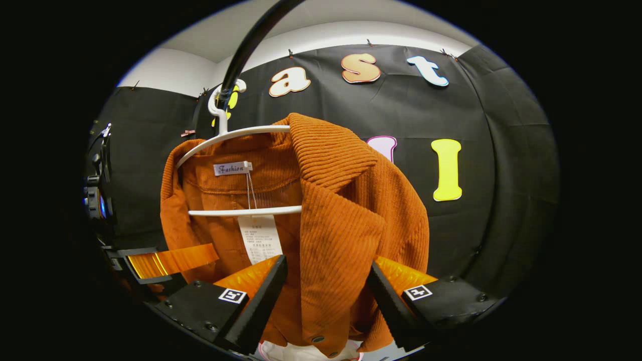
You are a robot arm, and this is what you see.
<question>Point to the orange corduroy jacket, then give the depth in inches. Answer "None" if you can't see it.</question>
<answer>(346, 220), 4.0 inches</answer>
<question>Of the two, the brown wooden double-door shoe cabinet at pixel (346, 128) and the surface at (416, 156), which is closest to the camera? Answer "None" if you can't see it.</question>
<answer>None</answer>
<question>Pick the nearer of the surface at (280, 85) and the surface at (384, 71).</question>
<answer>The surface at (384, 71).</answer>
